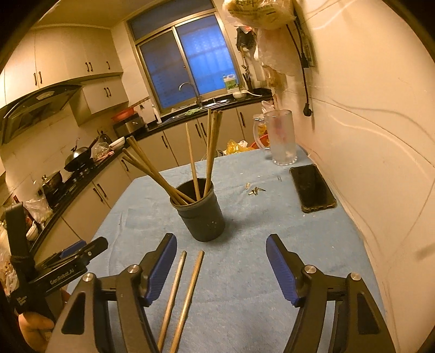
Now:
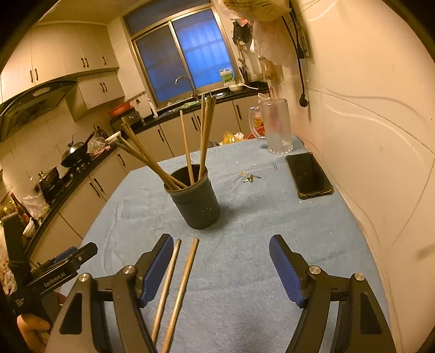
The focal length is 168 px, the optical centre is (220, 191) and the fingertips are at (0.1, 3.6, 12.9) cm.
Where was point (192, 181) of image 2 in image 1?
[198, 195]
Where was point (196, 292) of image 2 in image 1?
[202, 303]
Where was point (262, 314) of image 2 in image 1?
[265, 325]
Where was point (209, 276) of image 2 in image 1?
[214, 289]
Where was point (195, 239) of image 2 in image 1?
[200, 251]
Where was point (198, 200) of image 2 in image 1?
[203, 215]
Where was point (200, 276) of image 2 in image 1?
[206, 288]
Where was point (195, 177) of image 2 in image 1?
[201, 192]
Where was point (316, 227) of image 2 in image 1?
[319, 241]
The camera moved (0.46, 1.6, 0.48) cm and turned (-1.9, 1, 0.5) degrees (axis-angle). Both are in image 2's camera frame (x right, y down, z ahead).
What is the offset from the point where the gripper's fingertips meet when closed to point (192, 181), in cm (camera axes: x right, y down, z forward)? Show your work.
In image 1: (198, 195)
Lens distortion: small
Corrected for the turn = (198, 195) rotated by (1.9, -1, -0.5) degrees = (195, 190)
Parallax in y = 190 - 181 = 9 px, too small to triangulate
Depth ≈ 30.6 cm
Right of the camera = (x - centre x) * depth / focal length = (192 - 220) * 30.6 / 168 = -5.1 cm
Down from the camera = (y - centre y) * depth / focal length = (181 - 191) * 30.6 / 168 = -1.8 cm
Offset = (right, down, depth) - fingertips = (-5.1, -1.8, 30.6) - (0.1, 3.6, 12.9) = (-5.2, -5.4, 17.7) cm
Between the fingers? no
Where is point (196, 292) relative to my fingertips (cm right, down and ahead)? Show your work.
In image 1: (202, 303)
Lens distortion: too large to triangulate
Depth ≈ 21.3 cm
Right of the camera ≈ -3.4 cm
Down from the camera ≈ 14.8 cm
Offset = (right, down, depth) - fingertips = (-3.4, 14.8, 21.3) - (0.1, 3.6, 12.9) = (-3.5, 11.2, 8.4) cm
Between the fingers? no
